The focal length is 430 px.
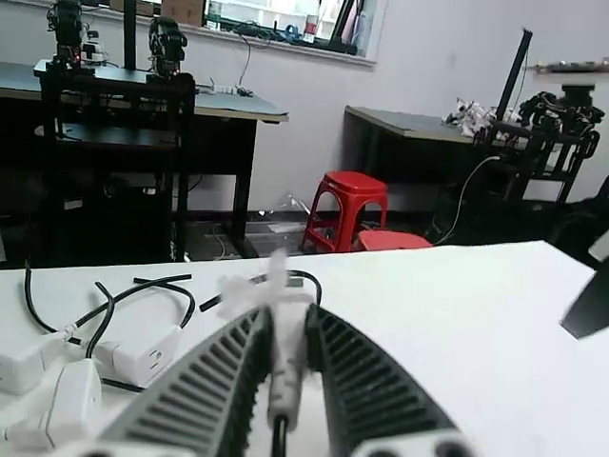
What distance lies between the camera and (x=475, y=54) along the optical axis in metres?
1.978

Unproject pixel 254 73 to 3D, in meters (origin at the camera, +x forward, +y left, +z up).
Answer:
(1.705, 0.163, 0.591)

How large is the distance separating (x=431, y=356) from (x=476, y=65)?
1.985 metres

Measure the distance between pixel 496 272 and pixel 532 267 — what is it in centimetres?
6.8

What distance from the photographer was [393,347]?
35.9cm

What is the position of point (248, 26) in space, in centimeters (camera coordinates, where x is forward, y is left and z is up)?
(162.7, 17.6, 74.1)

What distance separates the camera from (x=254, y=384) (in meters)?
0.105

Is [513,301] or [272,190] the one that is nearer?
[513,301]

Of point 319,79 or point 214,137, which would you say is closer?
point 214,137

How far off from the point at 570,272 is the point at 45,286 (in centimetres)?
58.7

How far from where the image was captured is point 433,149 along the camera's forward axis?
6.427 feet

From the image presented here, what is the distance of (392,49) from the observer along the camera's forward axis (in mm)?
1843

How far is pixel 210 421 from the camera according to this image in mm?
86

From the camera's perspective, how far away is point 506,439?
29.6 cm

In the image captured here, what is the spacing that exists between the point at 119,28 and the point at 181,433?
1.579 meters

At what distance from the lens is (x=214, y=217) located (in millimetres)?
1837

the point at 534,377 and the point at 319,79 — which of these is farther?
the point at 319,79

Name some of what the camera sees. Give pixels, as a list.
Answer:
- white two-prong plug (278,295)
